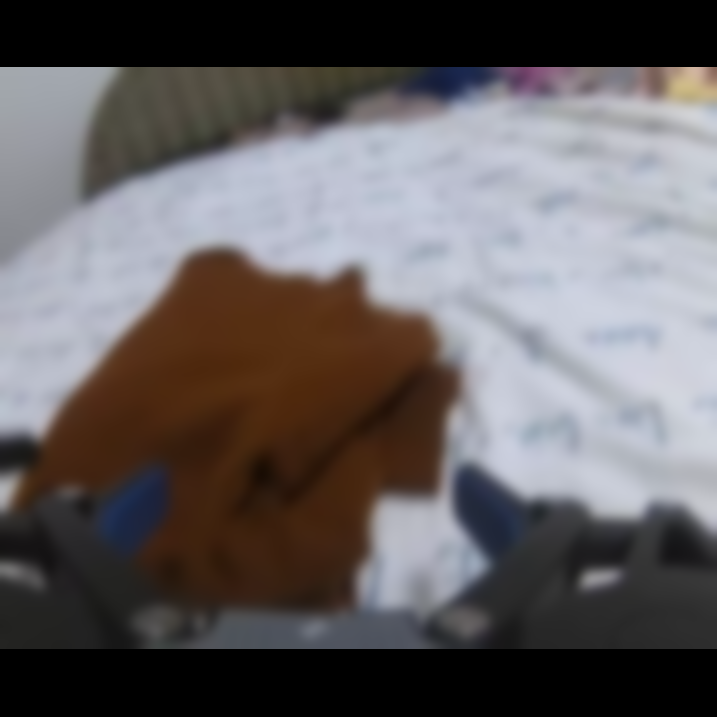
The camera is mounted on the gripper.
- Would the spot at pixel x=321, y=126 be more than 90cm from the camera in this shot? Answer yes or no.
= Yes
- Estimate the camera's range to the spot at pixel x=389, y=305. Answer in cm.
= 35.4
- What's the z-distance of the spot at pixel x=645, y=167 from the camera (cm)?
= 41.2
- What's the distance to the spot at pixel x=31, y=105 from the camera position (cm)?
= 99.7
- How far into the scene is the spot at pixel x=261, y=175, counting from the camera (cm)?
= 64.3
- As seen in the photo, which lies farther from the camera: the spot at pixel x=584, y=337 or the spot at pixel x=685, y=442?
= spot at pixel x=584, y=337
